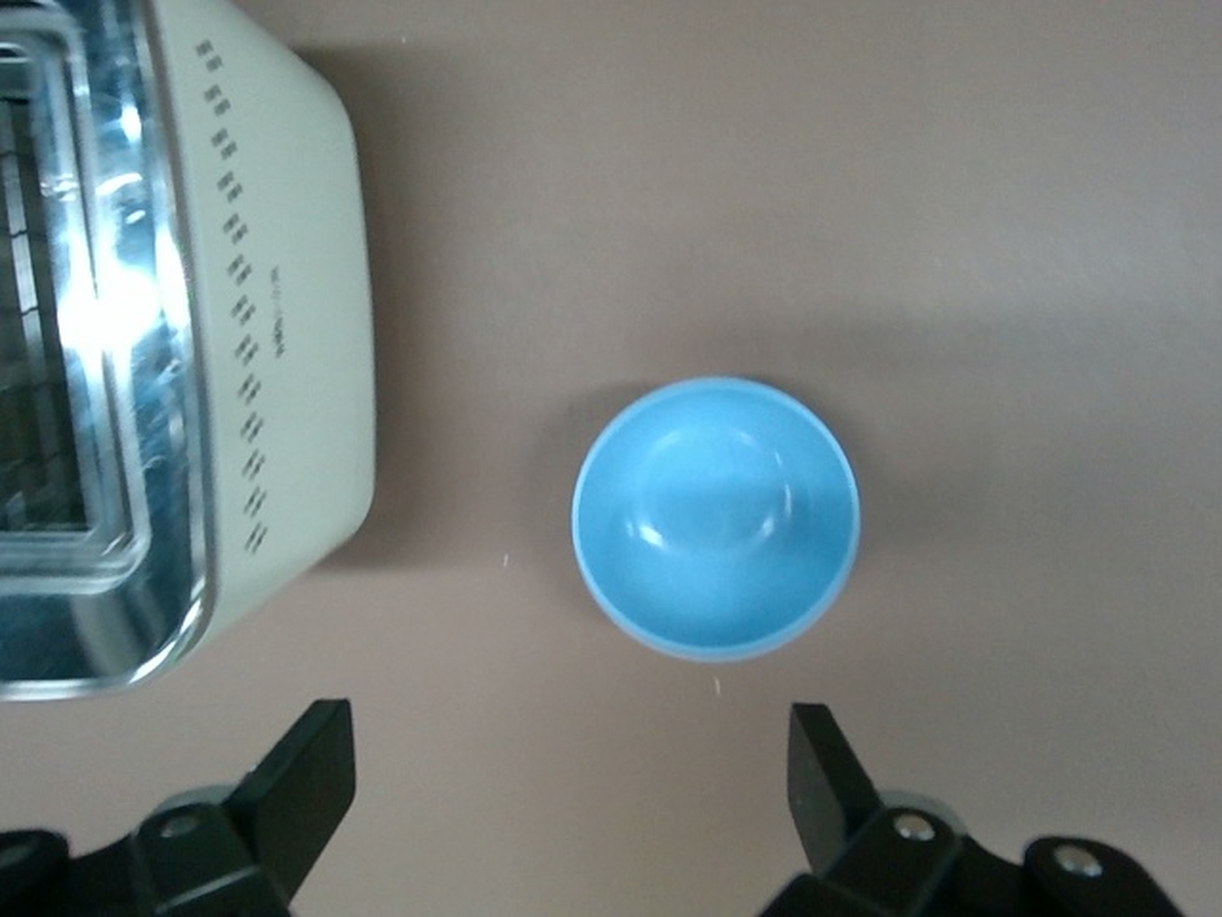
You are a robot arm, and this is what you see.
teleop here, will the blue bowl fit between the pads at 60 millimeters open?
No
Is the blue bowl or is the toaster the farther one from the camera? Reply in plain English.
That's the blue bowl.
